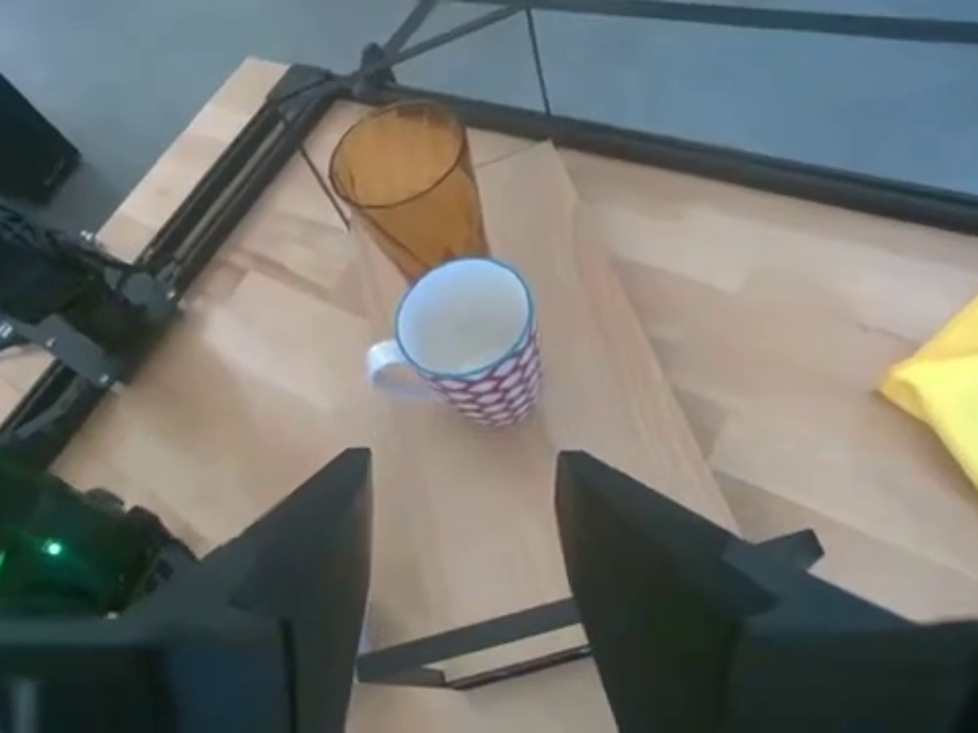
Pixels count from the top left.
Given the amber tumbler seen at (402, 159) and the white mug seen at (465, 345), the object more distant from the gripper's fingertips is the amber tumbler.
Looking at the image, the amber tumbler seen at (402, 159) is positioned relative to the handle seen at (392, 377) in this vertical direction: up.
